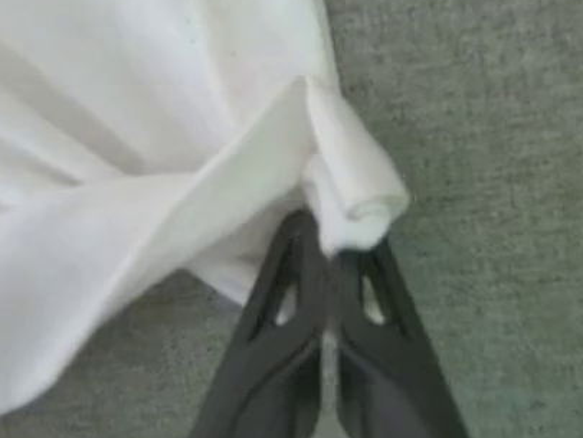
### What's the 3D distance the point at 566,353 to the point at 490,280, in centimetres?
Around 1.8 cm

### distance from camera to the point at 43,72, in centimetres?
Around 10.5 cm

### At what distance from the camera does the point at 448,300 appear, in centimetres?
Around 11.5 cm

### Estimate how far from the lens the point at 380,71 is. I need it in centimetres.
Around 10.4 cm

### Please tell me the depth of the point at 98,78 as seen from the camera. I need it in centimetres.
Around 10.4 cm

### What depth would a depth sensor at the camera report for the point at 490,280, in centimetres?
Around 11.3 cm

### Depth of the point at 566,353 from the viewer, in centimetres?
Around 11.5 cm

